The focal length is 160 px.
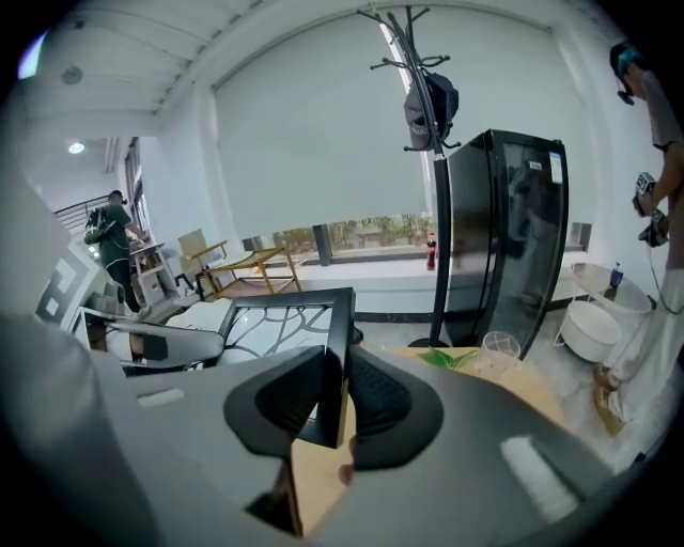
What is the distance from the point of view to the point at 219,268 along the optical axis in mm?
824

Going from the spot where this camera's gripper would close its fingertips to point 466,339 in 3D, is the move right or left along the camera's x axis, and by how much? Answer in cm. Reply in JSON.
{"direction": "right", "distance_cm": 60.1}

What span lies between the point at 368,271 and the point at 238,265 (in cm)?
78.4

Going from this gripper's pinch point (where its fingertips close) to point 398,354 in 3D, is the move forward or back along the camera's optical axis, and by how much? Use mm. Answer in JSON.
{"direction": "forward", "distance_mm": 273}

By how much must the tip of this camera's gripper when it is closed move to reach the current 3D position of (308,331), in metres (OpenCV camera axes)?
(-0.017, -0.001, 0.013)

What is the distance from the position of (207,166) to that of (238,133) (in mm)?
402

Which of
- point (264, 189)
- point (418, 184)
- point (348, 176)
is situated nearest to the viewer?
point (418, 184)

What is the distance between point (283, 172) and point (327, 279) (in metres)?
0.849

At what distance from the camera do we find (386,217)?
43.86 inches

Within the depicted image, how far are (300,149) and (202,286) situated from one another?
50.03 inches

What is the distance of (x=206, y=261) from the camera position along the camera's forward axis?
119.9 cm

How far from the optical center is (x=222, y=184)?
48.72 inches

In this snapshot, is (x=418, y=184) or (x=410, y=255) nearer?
(x=418, y=184)

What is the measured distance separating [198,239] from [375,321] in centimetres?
188.5

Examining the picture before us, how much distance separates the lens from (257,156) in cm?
107.0

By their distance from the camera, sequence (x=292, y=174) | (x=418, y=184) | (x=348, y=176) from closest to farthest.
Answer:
(x=418, y=184)
(x=348, y=176)
(x=292, y=174)

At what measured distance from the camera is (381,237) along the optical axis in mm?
1197

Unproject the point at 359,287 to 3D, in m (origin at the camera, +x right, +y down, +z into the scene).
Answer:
(0.135, 0.152, 1.038)

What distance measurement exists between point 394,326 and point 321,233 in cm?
85.5

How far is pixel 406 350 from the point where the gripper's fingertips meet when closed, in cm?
37.8

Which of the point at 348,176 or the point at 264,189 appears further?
the point at 264,189

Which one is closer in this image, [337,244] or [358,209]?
[358,209]

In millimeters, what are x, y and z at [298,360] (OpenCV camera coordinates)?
(-21, 51, 77)

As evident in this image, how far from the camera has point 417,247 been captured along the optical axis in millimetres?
1144

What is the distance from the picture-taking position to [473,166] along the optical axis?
0.431 meters

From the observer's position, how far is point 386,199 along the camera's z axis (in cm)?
96.0

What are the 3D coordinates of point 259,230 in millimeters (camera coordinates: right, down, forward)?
(-705, -304, 1333)
